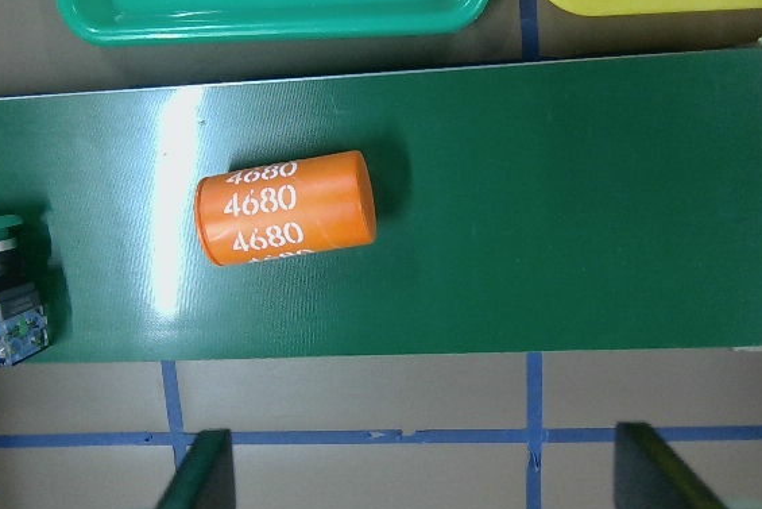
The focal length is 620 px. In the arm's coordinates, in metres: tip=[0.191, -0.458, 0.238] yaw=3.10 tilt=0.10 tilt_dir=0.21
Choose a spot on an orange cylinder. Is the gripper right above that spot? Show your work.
Orange cylinder: at (282, 209)
Where the gripper would land: (430, 285)
Gap right in the picture ≈ -0.069 m
Gap up in the picture ≈ 0.044 m
Picture right, in the arm's axes = (cos(yaw), sin(yaw)) = (cos(3.10), sin(3.10)) = (-0.999, 0.042)
Picture up, in the arm's axes = (-sin(yaw), cos(yaw)) = (-0.042, -0.999)
Move = gap right × picture right + gap up × picture up = -0.069 × (-0.999, 0.042) + 0.044 × (-0.042, -0.999) = (0.067, -0.047) m
Target = tip + move = (0.191, -0.458) + (0.067, -0.047) = (0.258, -0.505) m
Length of the move = √(0.067² + (-0.047)²) = 0.082 m
Lined up (within 0.02 m)? 0.082 ≥ 0.02, so no
